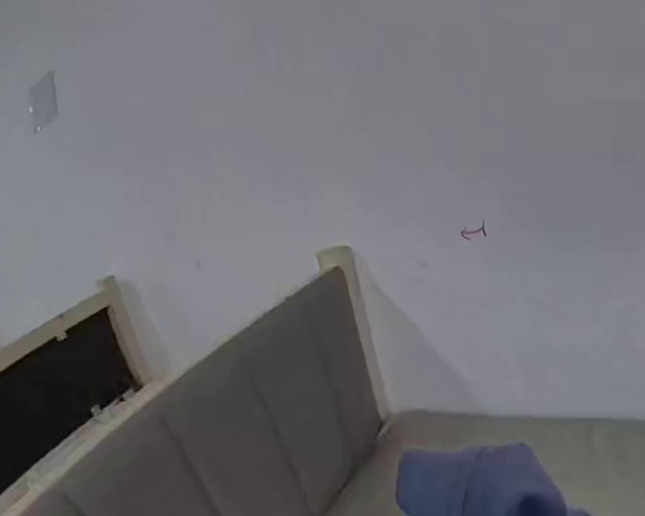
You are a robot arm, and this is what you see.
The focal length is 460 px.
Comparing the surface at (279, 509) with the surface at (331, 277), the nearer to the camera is the surface at (279, 509).
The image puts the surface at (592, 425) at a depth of 29 inches.
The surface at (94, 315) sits 54 inches from the camera.
